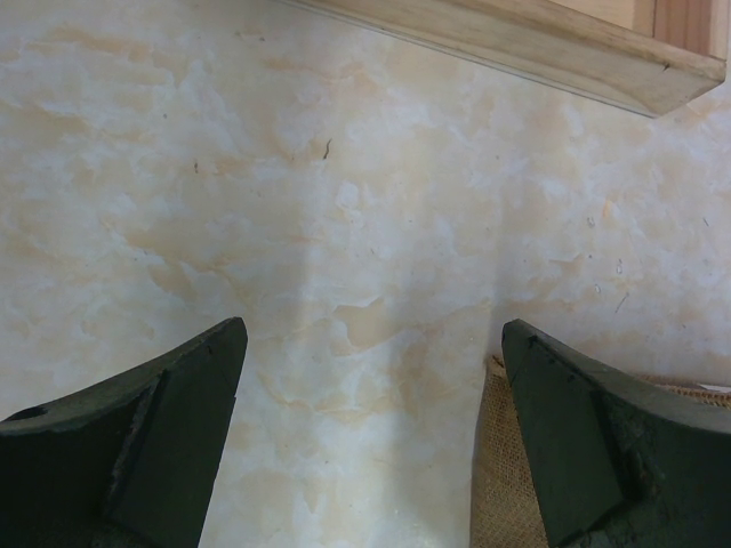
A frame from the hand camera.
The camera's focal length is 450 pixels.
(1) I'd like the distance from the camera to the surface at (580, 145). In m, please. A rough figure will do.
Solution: 0.32 meters
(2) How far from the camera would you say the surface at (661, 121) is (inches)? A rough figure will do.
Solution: 13 inches
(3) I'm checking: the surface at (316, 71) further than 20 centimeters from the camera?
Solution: Yes
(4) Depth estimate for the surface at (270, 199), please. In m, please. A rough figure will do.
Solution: 0.26 meters
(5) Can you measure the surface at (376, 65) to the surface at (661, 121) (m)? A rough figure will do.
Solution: 0.23 meters
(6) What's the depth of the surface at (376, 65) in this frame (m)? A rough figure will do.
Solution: 0.29 meters
